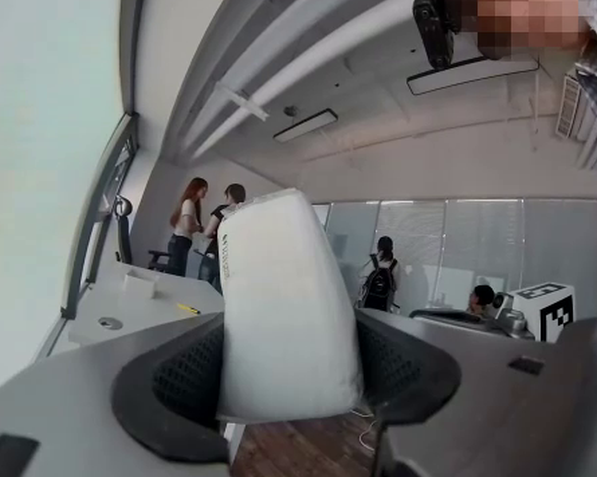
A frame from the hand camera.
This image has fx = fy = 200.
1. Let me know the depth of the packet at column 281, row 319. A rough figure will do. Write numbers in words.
eight centimetres
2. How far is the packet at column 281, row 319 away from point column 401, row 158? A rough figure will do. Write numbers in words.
three hundred eighty-five centimetres
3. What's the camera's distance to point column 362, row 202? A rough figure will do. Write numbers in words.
three hundred sixty-seven centimetres
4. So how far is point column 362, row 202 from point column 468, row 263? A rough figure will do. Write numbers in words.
two hundred three centimetres
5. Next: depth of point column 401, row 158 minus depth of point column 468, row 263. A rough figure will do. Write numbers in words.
eighty-eight centimetres
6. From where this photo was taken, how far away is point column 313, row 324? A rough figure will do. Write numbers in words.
seven centimetres
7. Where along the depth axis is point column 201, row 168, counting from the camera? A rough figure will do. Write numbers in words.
three hundred thirty-three centimetres
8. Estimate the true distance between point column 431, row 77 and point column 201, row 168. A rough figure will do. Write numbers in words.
three hundred sixty-three centimetres
